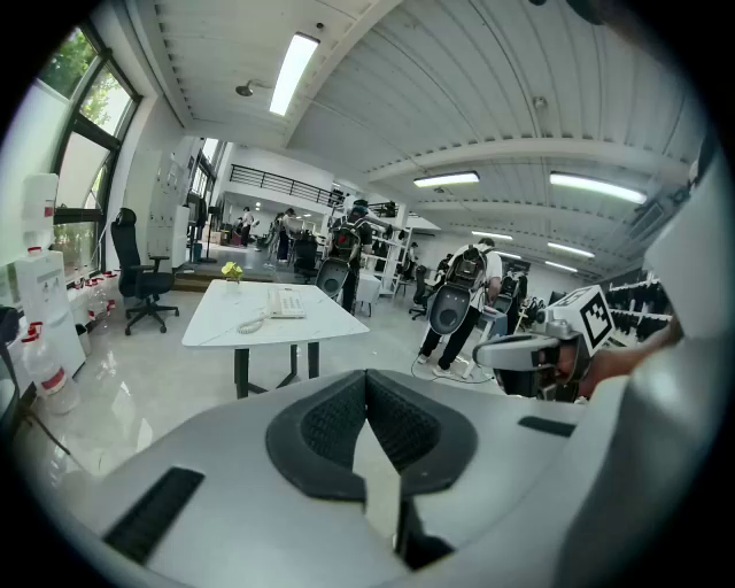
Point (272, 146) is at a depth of 2376mm.
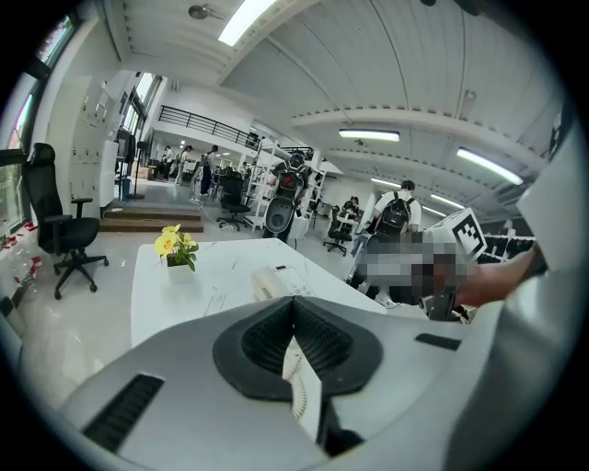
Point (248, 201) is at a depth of 3158mm.
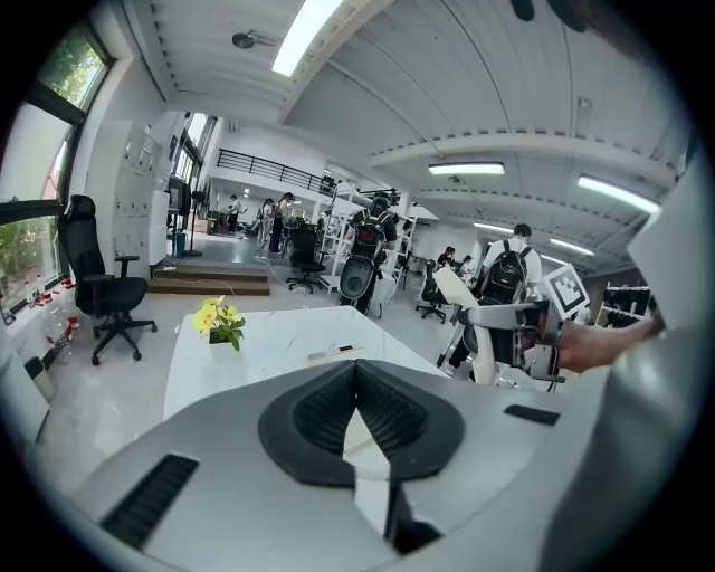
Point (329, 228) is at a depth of 3305mm.
